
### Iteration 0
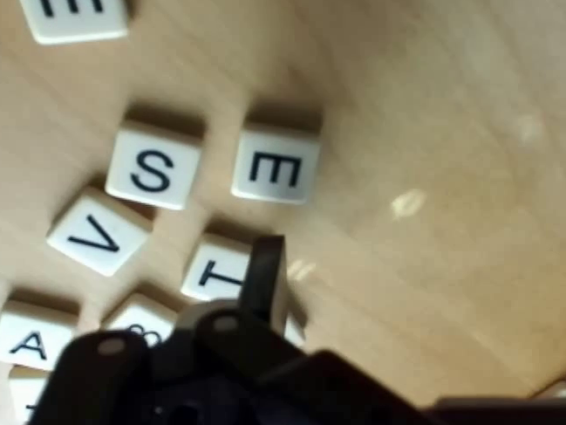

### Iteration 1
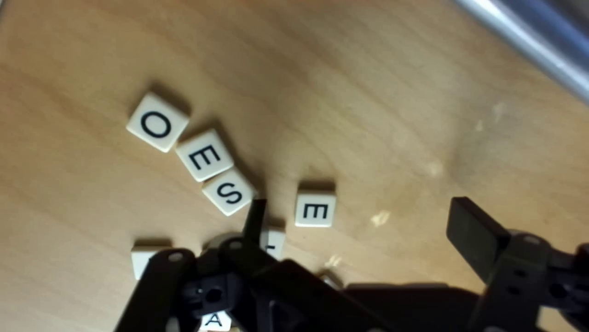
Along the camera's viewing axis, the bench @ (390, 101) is 5.6 inches out.
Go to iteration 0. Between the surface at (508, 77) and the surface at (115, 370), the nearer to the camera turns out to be the surface at (115, 370).
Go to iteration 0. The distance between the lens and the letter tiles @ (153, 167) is 5.8 inches.
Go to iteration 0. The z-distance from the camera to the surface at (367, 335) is 7.4 inches.
